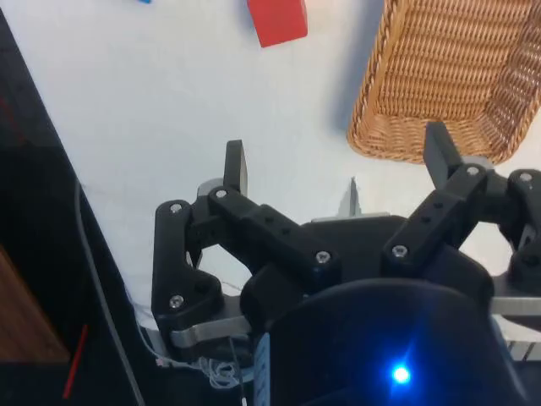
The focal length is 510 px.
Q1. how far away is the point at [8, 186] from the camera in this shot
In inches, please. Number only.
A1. 61.4

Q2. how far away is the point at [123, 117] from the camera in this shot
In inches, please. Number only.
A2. 25.2

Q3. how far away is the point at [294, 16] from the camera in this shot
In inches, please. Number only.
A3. 19.4

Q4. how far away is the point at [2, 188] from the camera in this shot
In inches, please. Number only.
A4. 61.2

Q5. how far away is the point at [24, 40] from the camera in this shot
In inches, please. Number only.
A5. 22.5

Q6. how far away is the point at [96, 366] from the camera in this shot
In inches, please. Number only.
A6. 45.4

